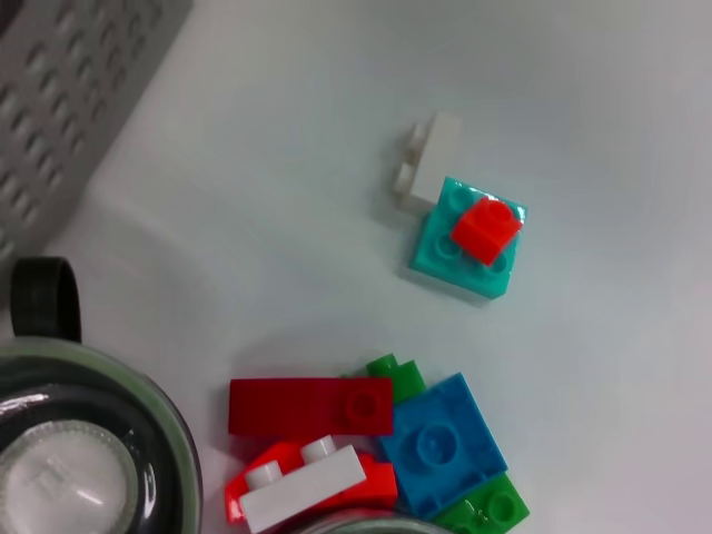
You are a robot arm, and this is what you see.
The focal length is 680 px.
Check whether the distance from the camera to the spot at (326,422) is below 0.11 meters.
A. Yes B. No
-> B
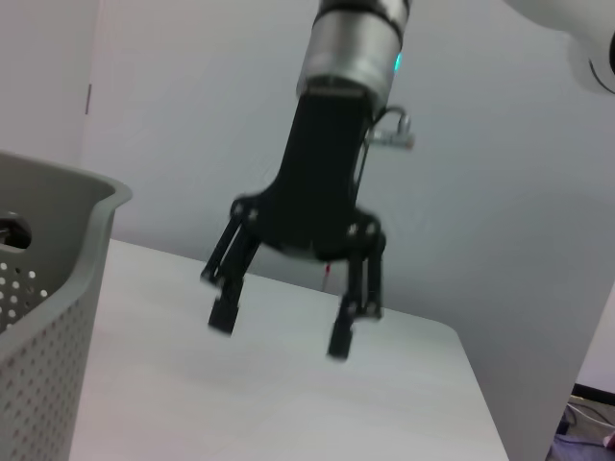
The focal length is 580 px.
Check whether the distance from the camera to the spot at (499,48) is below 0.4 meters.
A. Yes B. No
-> B
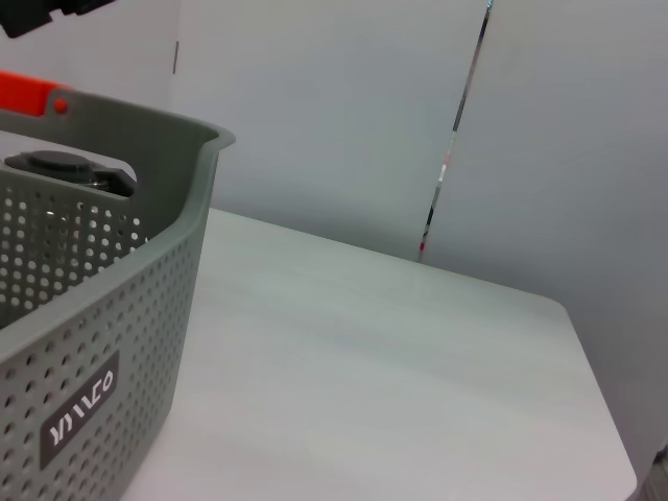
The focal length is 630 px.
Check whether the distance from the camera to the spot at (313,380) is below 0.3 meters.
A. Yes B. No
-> B
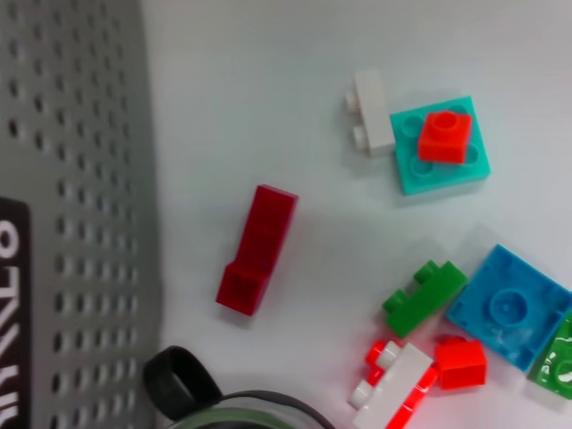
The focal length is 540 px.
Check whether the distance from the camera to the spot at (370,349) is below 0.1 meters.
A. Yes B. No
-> B
